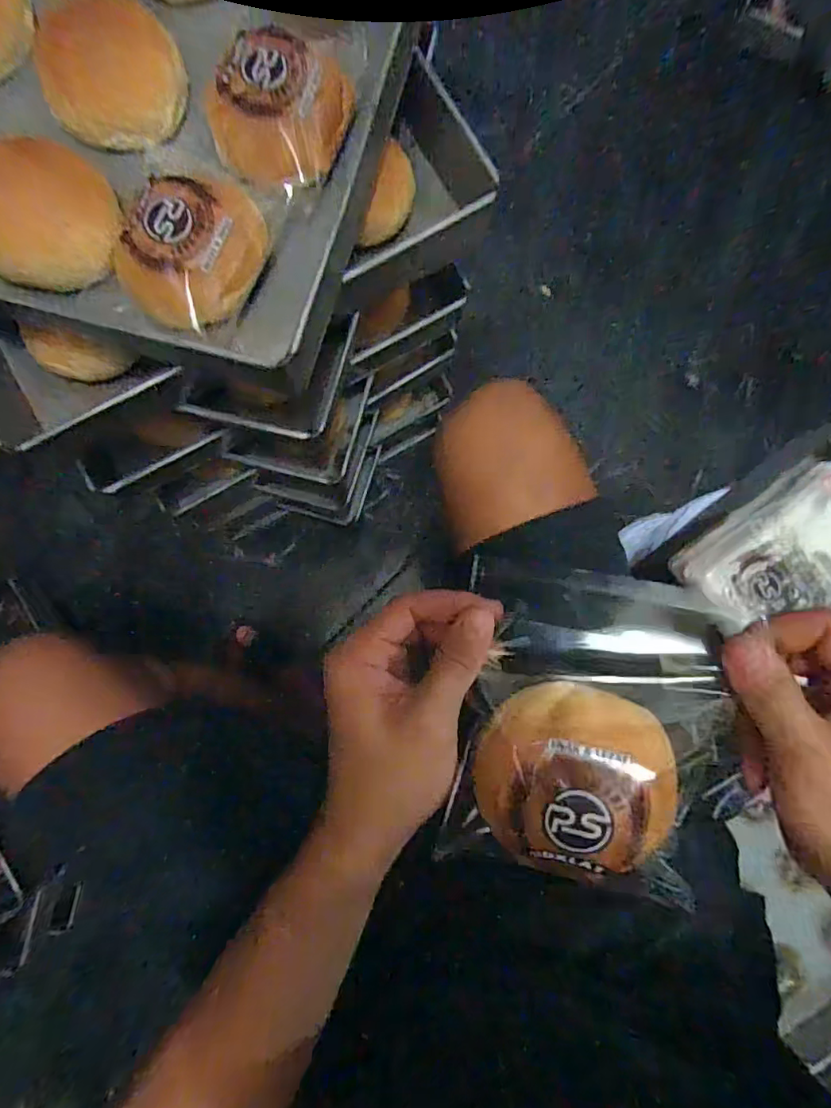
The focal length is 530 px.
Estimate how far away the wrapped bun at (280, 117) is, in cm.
36.9
